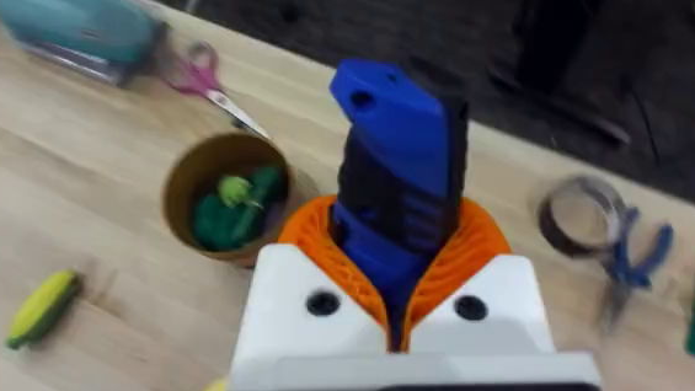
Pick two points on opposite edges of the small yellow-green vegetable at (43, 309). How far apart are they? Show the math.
Physical span ≈ 3.9 cm
Edges: (28, 298), (57, 321)
Span in the image = √((57 - 28)² + (321 - 298)²) = 37 px
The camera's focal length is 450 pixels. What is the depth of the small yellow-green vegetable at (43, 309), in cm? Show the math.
Depth = focal length × physical span / span in the image = 450 × 3.9 / 37 = 47.4 cm
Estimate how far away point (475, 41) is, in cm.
185.6
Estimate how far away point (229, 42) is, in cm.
68.1
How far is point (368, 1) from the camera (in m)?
1.973
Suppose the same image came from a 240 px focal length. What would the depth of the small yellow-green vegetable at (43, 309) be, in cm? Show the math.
Depth = focal length × physical span / span in the image = 240 × 3.9 / 37 = 25.3 cm
